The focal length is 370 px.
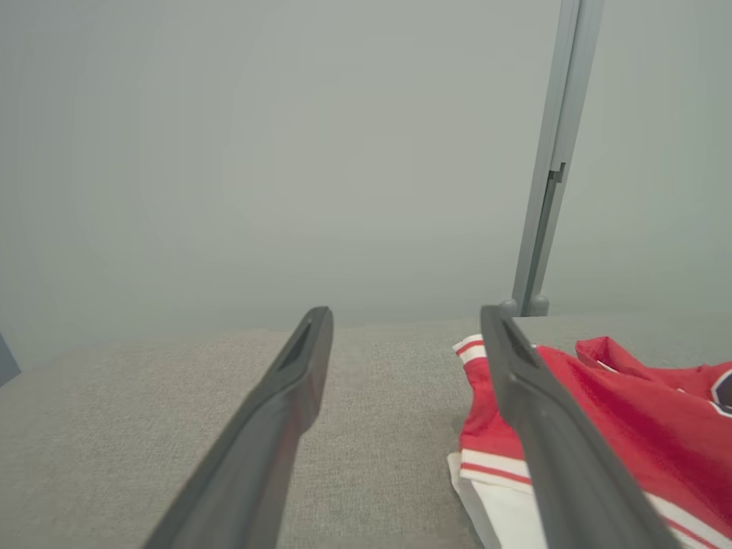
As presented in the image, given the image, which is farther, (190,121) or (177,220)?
(177,220)

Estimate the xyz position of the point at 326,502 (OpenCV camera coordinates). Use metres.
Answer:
(-0.023, 0.134, 0.216)

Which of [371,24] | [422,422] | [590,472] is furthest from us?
[371,24]

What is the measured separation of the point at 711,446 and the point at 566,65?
1.957ft

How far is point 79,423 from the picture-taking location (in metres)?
0.299

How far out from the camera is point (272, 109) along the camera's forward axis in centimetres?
58.0

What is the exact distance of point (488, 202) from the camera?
0.644 meters

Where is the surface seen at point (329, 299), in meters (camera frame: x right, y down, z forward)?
(-0.065, 0.047, 0.705)

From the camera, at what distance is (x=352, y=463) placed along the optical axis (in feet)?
0.785

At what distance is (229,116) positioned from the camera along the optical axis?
1.914ft

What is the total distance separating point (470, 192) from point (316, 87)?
29.2cm

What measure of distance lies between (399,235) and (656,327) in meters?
0.410

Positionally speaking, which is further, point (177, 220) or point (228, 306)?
point (228, 306)

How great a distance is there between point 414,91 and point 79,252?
59.5cm

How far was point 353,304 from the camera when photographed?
718mm

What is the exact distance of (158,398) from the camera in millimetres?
317

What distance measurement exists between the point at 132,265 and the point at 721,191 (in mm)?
1088

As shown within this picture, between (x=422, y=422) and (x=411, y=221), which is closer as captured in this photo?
(x=422, y=422)

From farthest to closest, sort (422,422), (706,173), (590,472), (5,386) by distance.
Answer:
(706,173) > (5,386) > (422,422) > (590,472)

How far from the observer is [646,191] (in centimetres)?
64.1

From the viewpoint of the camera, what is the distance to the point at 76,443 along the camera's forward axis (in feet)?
0.912

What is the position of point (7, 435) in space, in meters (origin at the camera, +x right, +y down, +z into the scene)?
(-0.270, 0.121, 0.295)

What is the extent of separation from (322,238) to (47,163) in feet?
1.357
